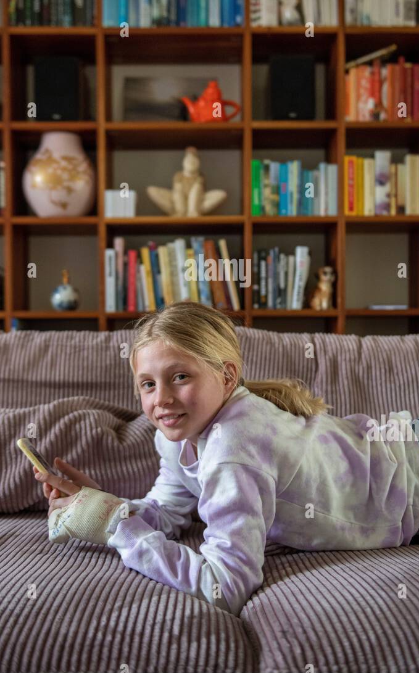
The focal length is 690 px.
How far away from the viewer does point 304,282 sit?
8.90 ft

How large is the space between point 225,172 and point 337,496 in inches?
82.0

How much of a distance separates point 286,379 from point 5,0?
2.09m

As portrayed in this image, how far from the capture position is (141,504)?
1.21m

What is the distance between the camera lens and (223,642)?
0.88 meters

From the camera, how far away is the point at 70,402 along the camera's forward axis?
1.41 meters

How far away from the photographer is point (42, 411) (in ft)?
4.49

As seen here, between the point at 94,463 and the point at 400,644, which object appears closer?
the point at 400,644

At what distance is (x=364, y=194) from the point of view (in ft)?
8.80

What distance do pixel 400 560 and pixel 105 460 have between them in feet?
1.87

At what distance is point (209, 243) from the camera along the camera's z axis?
2.74m

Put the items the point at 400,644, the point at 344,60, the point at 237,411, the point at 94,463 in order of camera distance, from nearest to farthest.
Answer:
the point at 400,644 < the point at 237,411 < the point at 94,463 < the point at 344,60

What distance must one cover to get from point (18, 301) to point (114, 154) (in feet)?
2.50

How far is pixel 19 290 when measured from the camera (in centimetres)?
283

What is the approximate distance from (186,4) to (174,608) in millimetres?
2377

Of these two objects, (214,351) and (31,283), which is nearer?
(214,351)

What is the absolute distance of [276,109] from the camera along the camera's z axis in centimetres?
266

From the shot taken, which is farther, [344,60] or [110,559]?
[344,60]

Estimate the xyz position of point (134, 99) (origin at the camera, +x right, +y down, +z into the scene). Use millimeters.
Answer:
(-310, -983, 2829)

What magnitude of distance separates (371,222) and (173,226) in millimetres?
797

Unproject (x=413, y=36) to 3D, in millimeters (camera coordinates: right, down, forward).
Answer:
(793, -1164, 2624)

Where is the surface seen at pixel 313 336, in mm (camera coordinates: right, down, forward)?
(240, 0, 1605)

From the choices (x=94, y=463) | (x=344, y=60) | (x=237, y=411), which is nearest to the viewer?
(x=237, y=411)
